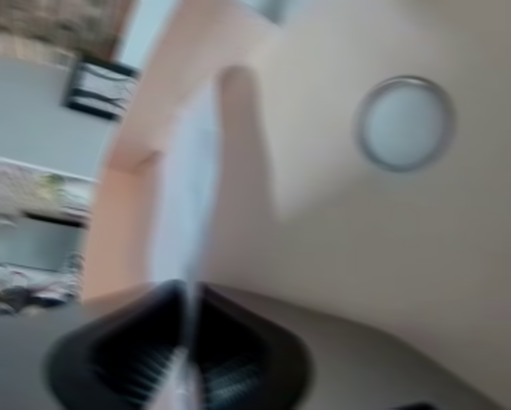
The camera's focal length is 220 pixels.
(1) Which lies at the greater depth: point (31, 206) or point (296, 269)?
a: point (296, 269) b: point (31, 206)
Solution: b
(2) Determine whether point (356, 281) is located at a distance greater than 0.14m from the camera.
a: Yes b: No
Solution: b
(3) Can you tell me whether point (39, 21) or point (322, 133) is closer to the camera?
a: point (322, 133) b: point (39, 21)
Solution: a
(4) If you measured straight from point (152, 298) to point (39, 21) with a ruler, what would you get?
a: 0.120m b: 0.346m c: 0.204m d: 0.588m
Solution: d
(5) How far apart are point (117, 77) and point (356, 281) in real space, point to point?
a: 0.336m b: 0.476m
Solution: b
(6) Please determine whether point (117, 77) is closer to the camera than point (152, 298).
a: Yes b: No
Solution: b
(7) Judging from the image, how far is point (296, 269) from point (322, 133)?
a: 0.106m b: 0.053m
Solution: b
